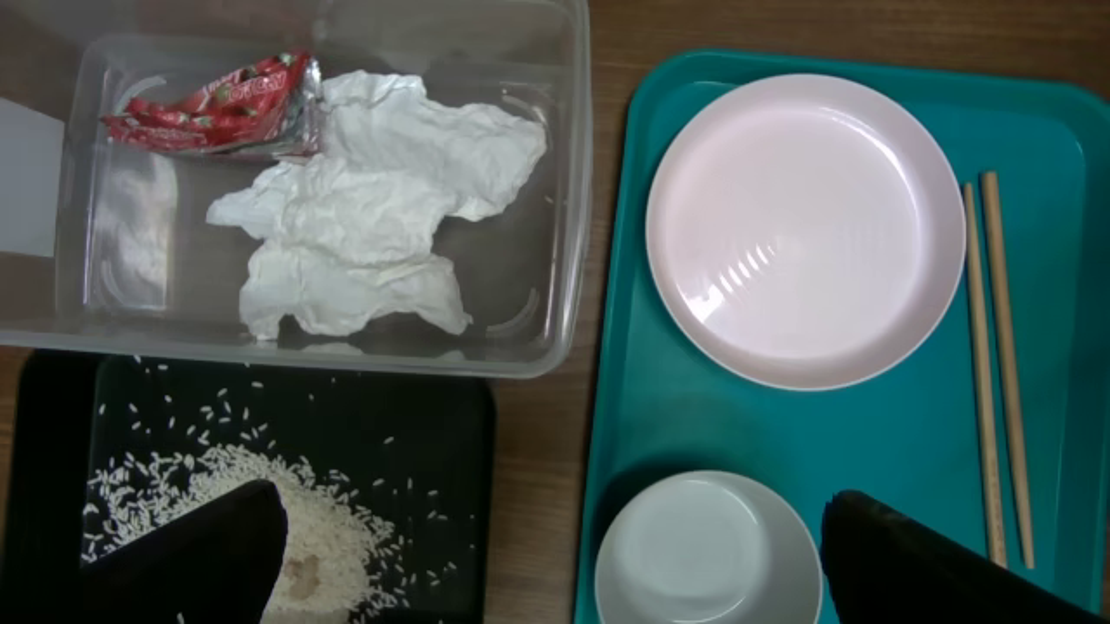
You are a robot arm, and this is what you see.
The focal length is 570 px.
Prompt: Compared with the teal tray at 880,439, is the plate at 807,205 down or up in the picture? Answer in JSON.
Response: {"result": "up"}

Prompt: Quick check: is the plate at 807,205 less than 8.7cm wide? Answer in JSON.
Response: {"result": false}

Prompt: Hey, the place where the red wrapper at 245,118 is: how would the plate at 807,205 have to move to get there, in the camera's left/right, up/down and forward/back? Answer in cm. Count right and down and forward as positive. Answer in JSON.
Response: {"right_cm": -33.2, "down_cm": -4.4, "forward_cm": -3.0}

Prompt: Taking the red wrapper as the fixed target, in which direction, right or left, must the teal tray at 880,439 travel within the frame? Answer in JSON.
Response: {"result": "left"}

